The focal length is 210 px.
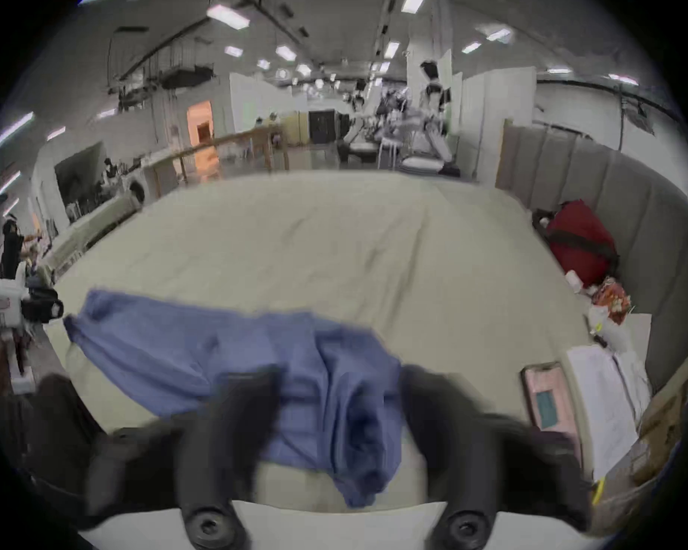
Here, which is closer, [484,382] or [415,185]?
[484,382]

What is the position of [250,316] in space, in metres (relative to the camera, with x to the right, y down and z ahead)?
(-0.126, 0.055, 0.263)

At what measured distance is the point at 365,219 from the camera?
1.602ft

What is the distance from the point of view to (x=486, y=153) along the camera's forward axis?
2203mm

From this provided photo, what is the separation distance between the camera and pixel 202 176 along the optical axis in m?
4.56

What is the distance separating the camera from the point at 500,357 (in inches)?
8.02

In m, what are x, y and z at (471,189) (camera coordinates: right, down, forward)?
(0.551, -0.371, 0.764)

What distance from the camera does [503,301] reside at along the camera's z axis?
273 mm

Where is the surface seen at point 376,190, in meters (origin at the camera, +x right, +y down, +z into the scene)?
(0.112, -0.289, 0.686)

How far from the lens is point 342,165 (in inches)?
137.62

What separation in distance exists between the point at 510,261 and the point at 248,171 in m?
5.08

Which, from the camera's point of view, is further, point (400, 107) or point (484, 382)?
point (400, 107)

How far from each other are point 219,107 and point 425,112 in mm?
6624

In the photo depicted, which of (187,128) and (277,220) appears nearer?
(277,220)

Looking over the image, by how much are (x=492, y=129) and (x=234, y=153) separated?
6.92m

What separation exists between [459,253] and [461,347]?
0.717 ft

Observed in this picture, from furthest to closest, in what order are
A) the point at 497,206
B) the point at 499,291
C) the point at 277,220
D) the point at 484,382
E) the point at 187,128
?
1. the point at 187,128
2. the point at 497,206
3. the point at 277,220
4. the point at 499,291
5. the point at 484,382

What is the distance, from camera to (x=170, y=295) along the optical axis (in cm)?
29.3

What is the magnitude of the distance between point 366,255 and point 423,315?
154 mm

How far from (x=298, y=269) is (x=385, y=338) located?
182 mm

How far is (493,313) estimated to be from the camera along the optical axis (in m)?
0.26

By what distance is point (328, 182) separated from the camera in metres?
0.79

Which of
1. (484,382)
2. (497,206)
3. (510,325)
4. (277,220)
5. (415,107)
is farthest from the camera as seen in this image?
(415,107)
